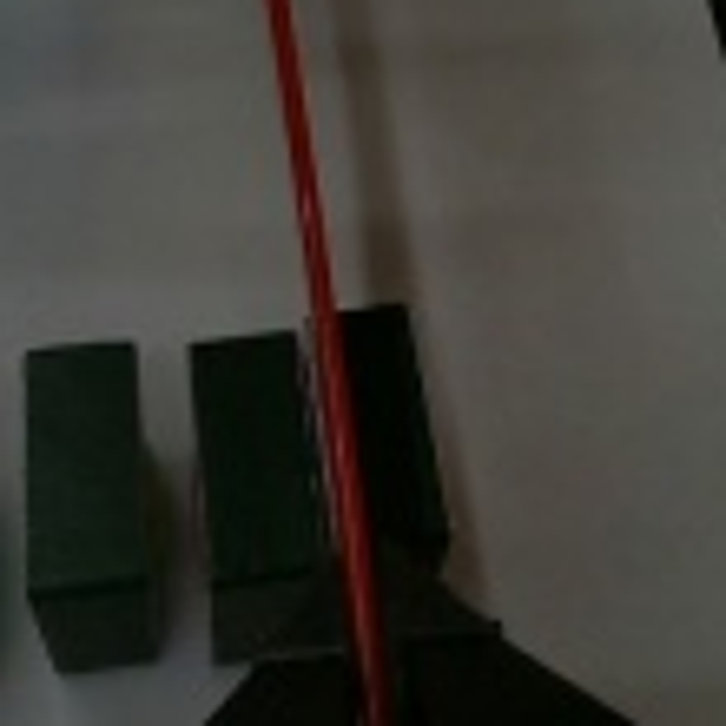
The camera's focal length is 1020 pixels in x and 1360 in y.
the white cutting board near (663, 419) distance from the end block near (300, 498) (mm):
95
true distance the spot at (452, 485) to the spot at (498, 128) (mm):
73
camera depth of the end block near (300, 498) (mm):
173
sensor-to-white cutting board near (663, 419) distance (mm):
227
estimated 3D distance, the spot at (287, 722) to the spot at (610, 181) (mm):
178
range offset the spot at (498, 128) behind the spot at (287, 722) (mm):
156
